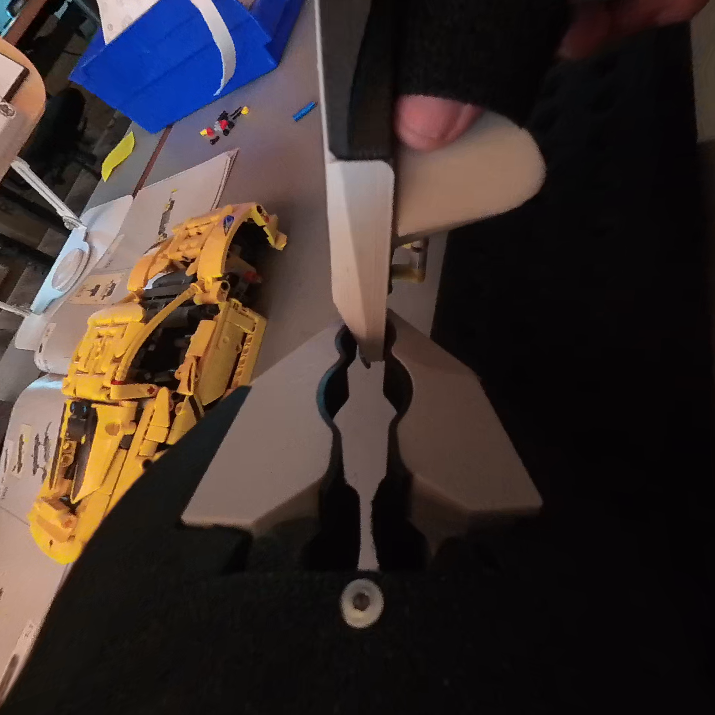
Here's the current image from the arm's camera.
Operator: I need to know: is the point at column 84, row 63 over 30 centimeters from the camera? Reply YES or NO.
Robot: YES.
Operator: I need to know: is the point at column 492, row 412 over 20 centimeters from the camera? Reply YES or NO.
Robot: NO.
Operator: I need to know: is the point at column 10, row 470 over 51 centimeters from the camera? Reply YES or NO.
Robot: NO.
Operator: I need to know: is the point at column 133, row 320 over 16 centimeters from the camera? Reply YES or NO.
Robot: YES.
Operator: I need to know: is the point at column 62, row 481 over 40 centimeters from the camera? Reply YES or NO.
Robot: NO.
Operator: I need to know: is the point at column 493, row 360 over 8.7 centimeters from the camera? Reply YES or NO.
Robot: YES.
